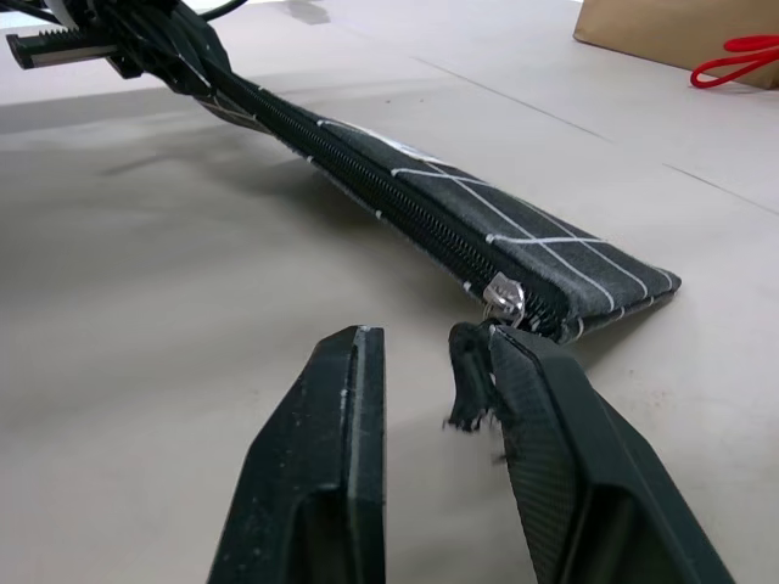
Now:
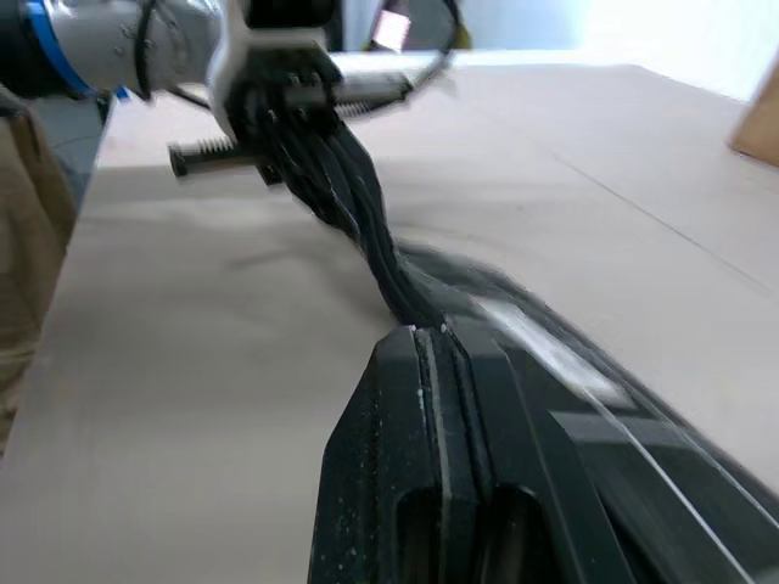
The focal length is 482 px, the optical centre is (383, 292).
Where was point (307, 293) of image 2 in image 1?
[189, 185]
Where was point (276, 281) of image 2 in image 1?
[157, 180]
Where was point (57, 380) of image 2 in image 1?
out of view
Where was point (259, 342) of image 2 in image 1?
[146, 227]
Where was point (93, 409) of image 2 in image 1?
out of view
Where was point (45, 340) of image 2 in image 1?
out of view
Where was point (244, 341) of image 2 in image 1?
[130, 228]
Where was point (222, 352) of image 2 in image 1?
[109, 240]
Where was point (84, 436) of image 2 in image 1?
out of view
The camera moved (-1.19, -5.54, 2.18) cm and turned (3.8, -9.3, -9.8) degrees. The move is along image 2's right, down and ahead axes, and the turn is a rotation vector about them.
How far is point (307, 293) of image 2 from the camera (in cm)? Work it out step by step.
Same point in image 1: (189, 185)
Lens distortion: small
Without the rotation = (189, 185) rotated by (-3.8, 9.3, 9.8) degrees = (293, 199)
Shift in y = 199 - 293 = -94 px
Pixels from centre = 199 - 292 = -93 px
Depth = (focal length × move down - pixels from centre × move ahead) / shift = (482 × (-5.54) - (-93) × 2.18) / (-94) = (-2670.28 - (-202.74)) / (-94) = -2467.54 / (-94) = 26.3 cm
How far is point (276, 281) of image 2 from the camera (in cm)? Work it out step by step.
Same point in image 1: (157, 180)
Lens distortion: small
Without the rotation = (157, 180) rotated by (-3.8, 9.3, 9.8) degrees = (266, 191)
Shift in y = 191 - 281 = -90 px
Pixels from centre = 191 - 292 = -101 px
Depth = (focal length × move down - pixels from centre × move ahead) / shift = (482 × (-5.54) - (-101) × 2.18) / (-90) = (-2670.28 - (-220.18)) / (-90) = -2450.1 / (-90) = 27.2 cm
